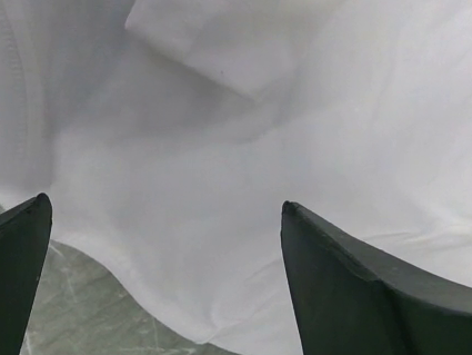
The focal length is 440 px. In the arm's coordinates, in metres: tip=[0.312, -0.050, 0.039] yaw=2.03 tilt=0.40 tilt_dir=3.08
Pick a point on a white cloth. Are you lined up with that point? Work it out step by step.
White cloth: at (397, 128)
Where the gripper would land: (151, 161)
Offset right in the image ~ 0.112 m
Offset up in the image ~ 0.005 m
Image right, in the arm's axes = (cos(yaw), sin(yaw)) = (cos(2.03), sin(2.03)) = (-0.443, 0.896)
Image up, in the arm's axes = (-sin(yaw), cos(yaw)) = (-0.896, -0.443)
Move = offset right * image right + offset up * image up = 0.112 * (-0.443, 0.896) + 0.005 * (-0.896, -0.443) = (-0.054, 0.098) m
New position = tip + move = (0.312, -0.050) + (-0.054, 0.098) = (0.258, 0.048) m
Length of the move = sqrt((-0.054)**2 + 0.098**2) = 0.112 m
Lined up (within 0.02 m)? 0.112 >= 0.02, so no
